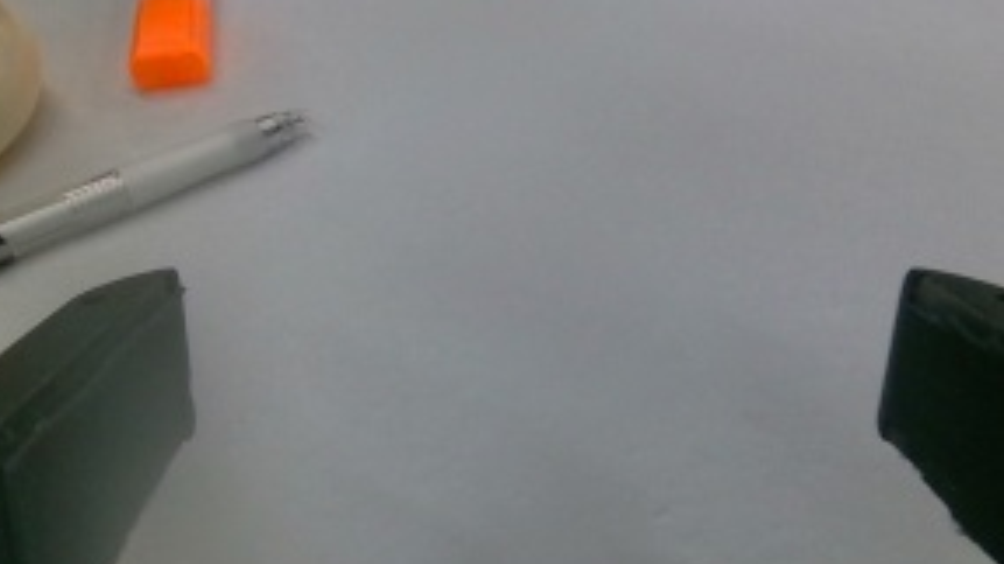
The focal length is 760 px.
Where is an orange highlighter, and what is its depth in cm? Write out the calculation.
Pixel: (173, 8)
Opposite edges: (139, 0), (212, 2)
Span in pixels = √((212 − 139)² + (2 − 0)²) = 73 px
Physical span ≈ 2.4 cm
Depth = focal length × physical span ÷ span in pixels = 760 × 2.4 ÷ 73 = 25.0 cm
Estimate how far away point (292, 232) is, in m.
0.192
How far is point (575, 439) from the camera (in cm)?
14.9
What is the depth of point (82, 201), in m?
0.190
